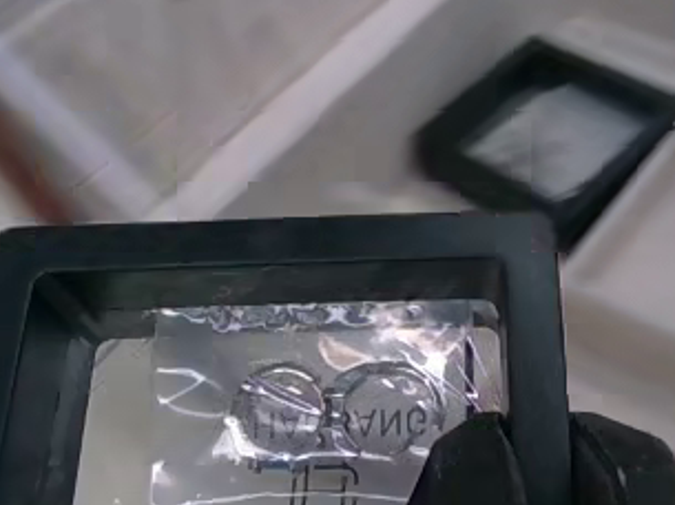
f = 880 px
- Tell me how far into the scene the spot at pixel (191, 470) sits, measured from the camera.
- 11.3 centimetres
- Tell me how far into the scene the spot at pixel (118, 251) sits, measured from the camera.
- 11.5 centimetres
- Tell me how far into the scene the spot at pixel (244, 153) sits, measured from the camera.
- 27.0 centimetres
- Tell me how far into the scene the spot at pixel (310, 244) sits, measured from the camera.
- 11.2 centimetres
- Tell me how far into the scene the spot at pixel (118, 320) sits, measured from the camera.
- 12.0 centimetres
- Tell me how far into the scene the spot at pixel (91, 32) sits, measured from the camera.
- 23.4 centimetres
